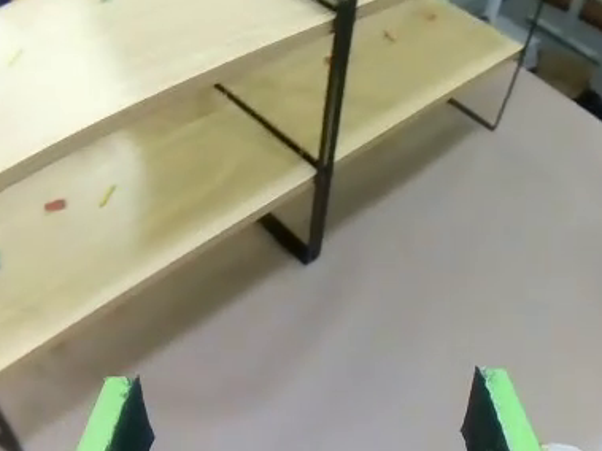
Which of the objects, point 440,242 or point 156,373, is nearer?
point 156,373

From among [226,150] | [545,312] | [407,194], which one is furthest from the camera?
[407,194]

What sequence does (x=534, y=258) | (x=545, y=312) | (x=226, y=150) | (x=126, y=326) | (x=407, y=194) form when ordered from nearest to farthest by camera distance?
(x=226, y=150) < (x=126, y=326) < (x=545, y=312) < (x=534, y=258) < (x=407, y=194)

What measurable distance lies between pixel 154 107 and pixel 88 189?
0.212m

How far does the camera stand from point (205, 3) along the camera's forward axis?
42.9 cm

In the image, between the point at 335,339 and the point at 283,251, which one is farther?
the point at 283,251

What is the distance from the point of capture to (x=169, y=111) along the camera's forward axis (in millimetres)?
614

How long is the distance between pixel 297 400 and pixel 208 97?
0.345 metres

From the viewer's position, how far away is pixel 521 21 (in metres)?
2.696

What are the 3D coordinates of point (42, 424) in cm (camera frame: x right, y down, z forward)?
(-27.1, 20.8, 53.9)

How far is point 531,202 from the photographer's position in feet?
2.593

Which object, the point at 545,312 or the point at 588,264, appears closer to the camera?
the point at 545,312

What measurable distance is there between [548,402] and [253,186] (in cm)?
41.2

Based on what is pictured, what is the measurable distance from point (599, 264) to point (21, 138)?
2.373 feet

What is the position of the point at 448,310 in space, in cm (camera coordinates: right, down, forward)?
(17.7, 10.1, 67.0)

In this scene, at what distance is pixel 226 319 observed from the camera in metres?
0.638

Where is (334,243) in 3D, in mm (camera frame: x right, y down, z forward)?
(42, 23, 718)

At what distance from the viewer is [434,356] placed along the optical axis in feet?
2.067

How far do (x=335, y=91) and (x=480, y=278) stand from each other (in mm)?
346

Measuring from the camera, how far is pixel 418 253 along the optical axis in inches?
28.31

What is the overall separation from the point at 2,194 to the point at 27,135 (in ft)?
0.777

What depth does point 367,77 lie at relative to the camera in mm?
674

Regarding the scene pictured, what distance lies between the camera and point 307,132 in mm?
603
